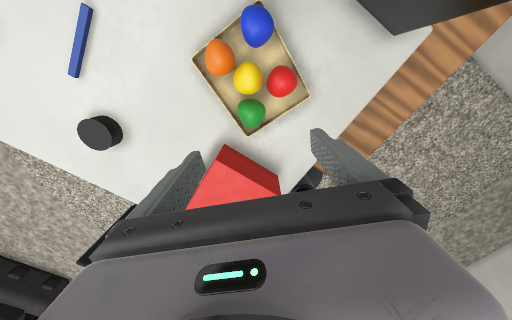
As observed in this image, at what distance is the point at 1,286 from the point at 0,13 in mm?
3298

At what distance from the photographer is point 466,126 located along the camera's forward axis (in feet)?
4.886

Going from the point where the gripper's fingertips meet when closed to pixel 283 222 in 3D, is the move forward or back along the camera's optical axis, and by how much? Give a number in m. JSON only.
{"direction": "back", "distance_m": 0.124}

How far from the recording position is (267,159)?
0.625 metres

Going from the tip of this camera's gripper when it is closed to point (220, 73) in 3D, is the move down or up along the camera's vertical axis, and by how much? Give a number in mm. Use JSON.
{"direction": "up", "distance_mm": 211}

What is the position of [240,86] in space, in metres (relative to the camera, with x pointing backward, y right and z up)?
(-0.468, -0.040, 0.188)

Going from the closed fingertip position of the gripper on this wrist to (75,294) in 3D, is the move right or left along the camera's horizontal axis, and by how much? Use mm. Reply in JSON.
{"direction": "left", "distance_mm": 51}

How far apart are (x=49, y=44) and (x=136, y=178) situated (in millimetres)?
437

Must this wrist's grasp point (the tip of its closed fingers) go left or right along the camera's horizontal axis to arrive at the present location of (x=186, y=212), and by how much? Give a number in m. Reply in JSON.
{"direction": "left", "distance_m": 0.029}

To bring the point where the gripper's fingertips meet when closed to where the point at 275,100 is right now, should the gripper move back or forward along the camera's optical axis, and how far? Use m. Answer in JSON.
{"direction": "forward", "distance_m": 0.356}

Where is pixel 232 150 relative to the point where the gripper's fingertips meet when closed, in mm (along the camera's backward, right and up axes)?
(-410, -76, 22)

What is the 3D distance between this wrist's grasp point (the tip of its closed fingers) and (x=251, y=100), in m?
0.346

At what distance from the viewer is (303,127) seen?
0.576 meters

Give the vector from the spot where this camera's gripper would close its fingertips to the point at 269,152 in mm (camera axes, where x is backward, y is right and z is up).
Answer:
(-429, 46, 16)

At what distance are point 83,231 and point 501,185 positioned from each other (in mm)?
4318

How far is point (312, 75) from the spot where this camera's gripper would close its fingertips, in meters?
0.431

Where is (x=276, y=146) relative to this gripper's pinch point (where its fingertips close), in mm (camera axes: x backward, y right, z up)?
(-419, 69, 36)

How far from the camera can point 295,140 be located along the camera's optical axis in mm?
595

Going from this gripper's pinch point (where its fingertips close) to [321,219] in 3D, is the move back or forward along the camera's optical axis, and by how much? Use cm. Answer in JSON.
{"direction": "back", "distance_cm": 12.6}

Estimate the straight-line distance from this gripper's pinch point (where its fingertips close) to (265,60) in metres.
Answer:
0.409
